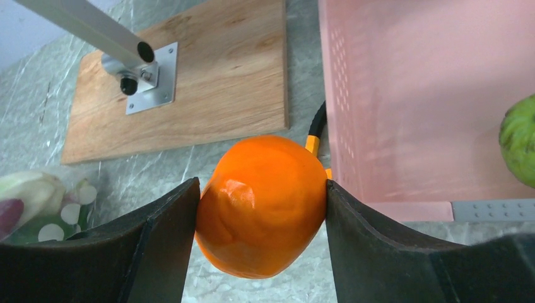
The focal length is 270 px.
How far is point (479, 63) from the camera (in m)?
0.24
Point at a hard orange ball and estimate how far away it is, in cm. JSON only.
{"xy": [262, 211], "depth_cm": 11.8}
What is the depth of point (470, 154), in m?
0.22
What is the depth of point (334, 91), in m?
0.20
